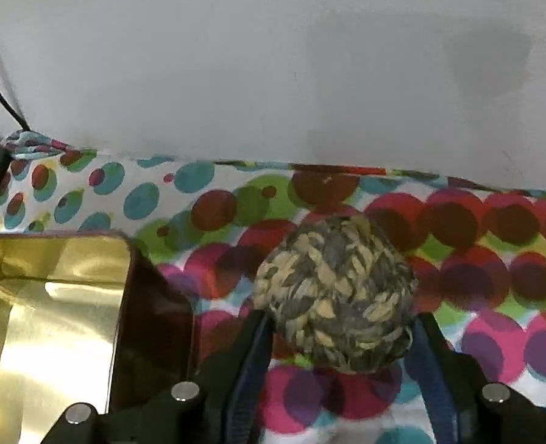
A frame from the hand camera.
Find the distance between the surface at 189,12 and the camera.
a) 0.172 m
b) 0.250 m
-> a)
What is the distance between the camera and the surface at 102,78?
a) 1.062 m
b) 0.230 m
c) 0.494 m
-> b)
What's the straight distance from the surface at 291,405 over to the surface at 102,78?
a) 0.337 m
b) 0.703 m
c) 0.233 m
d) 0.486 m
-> c)
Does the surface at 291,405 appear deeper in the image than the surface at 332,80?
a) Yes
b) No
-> b)
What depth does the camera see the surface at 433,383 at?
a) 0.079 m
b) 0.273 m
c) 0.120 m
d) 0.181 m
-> a)
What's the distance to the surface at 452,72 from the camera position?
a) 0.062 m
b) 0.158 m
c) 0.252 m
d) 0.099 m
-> b)
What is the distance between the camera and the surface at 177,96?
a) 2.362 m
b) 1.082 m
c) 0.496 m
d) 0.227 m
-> d)
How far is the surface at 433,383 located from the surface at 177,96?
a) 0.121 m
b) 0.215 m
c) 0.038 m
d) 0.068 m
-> b)
